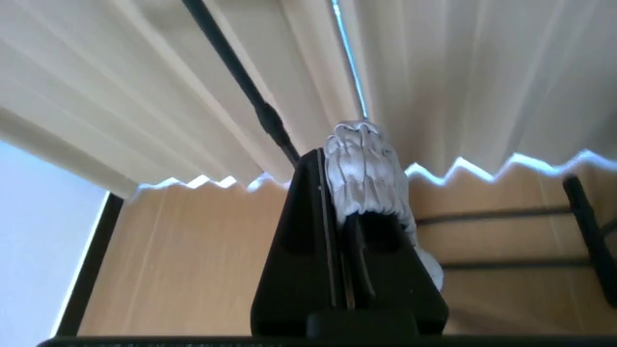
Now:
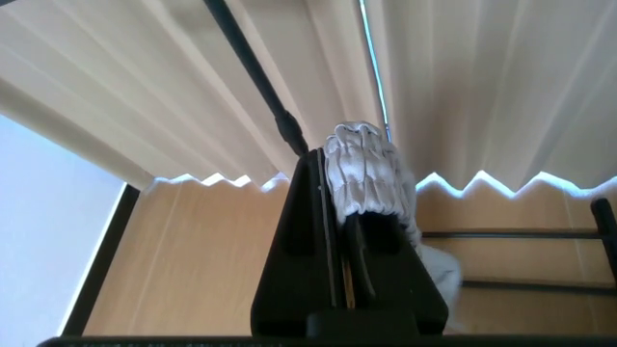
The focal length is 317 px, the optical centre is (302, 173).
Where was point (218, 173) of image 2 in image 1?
[203, 175]
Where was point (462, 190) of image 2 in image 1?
[443, 177]
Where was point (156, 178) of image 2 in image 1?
[140, 185]
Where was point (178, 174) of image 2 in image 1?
[163, 179]
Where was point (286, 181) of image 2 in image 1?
[272, 180]
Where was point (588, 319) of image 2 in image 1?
[565, 290]
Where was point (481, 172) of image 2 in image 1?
[460, 159]
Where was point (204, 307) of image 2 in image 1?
[197, 311]
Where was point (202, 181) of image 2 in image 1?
[188, 184]
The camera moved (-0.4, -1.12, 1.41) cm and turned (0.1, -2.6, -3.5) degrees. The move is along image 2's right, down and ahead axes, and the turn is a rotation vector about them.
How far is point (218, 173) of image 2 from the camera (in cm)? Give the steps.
Same point in image 1: (203, 175)
Lens distortion: small
Corrected for the turn = (203, 175) rotated by (-0.1, 2.6, 3.5) degrees = (219, 170)
Parallax in y = 170 - 173 = -3 px, too small to triangulate
Estimated depth ~ 150.9 cm
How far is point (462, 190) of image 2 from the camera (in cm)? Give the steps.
Same point in image 1: (443, 177)
Lens distortion: small
Corrected for the turn = (443, 177) rotated by (-0.1, 2.6, 3.5) degrees = (460, 187)
Parallax in y = 187 - 190 = -3 px, too small to triangulate
Estimated depth ~ 113.1 cm
